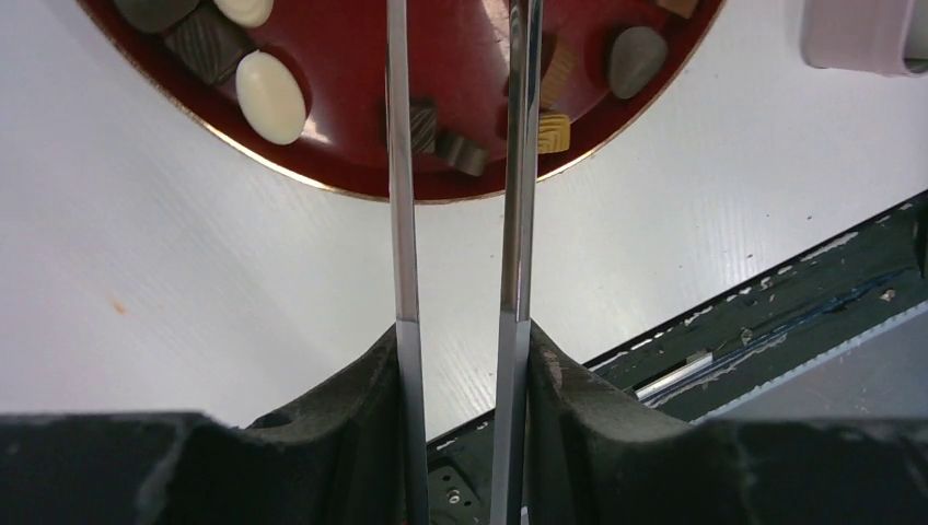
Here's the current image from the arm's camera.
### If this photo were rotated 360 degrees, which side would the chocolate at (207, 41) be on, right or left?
Left

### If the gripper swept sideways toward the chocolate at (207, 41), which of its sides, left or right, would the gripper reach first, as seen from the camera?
Right

